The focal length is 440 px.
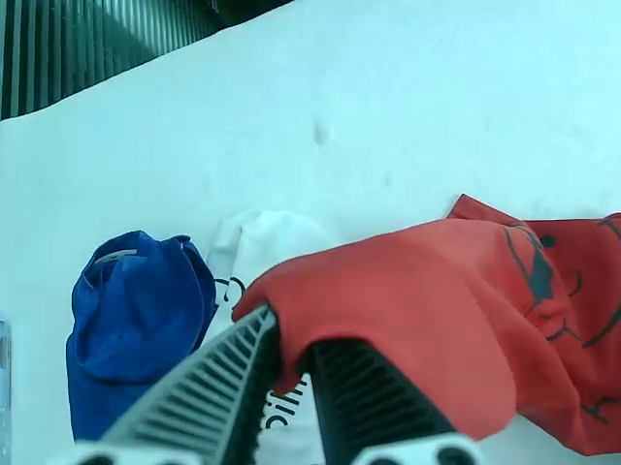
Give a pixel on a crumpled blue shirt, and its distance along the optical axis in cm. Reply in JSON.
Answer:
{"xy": [136, 320], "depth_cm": 34.5}

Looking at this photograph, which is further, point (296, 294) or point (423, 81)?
point (423, 81)

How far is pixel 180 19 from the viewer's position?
104.3 cm

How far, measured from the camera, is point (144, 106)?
1.500 feet

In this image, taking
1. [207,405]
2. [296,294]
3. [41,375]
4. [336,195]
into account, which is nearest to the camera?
[207,405]

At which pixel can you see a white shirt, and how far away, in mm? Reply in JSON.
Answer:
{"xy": [262, 248], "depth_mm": 329}

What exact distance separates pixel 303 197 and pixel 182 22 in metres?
0.88

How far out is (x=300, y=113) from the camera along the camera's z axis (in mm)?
394

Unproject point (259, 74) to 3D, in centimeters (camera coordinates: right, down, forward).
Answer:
(-4.9, -15.1, 41.8)

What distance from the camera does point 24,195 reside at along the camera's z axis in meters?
0.49

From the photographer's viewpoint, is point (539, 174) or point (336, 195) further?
point (336, 195)

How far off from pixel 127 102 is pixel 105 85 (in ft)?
0.14

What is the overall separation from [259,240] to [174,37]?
2.840 ft

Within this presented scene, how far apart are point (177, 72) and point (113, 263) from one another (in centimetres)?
20.7

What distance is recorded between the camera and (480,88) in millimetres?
345

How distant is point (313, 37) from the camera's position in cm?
40.8

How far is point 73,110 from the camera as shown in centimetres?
49.0

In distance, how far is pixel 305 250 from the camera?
337mm

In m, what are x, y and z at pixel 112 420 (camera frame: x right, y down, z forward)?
(-0.145, 0.137, 0.319)
